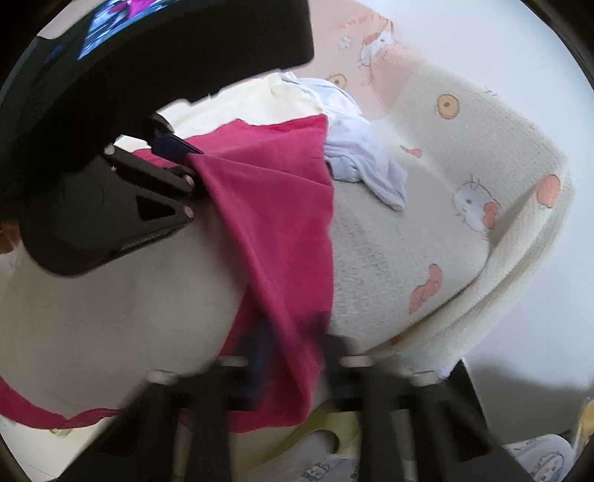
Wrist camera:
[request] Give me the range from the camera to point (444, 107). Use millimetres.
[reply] ~341 mm.
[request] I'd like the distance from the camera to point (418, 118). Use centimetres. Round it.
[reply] ~41 cm.
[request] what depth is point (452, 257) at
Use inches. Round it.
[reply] ~9 in.
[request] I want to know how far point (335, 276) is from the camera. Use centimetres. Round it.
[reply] ~17 cm.
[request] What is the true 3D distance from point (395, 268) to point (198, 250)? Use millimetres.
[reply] ~163 mm.
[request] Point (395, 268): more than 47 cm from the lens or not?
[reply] Nope.
